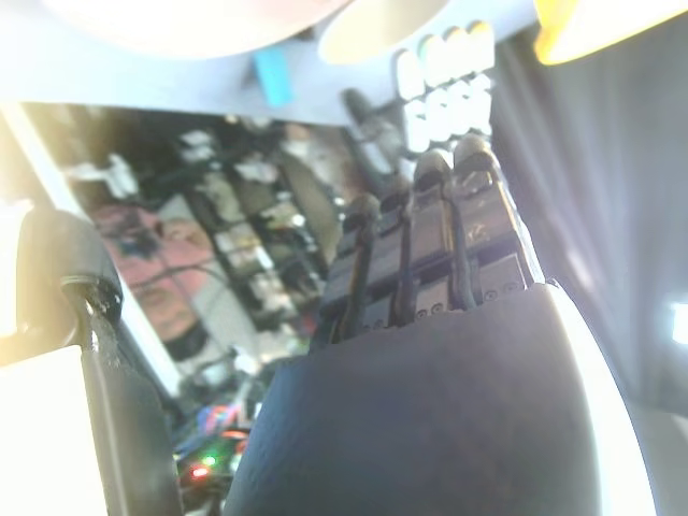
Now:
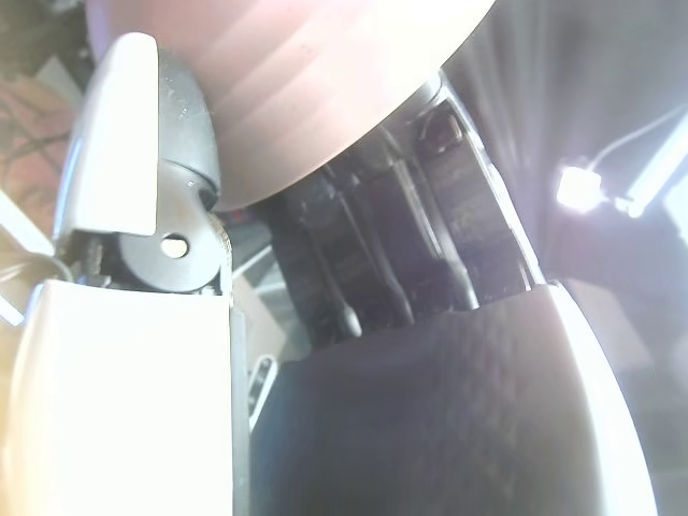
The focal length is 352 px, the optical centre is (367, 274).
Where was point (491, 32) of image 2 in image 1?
[568, 172]
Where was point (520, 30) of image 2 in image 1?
[597, 169]
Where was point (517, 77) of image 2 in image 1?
[598, 209]
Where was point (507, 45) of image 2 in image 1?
[585, 182]
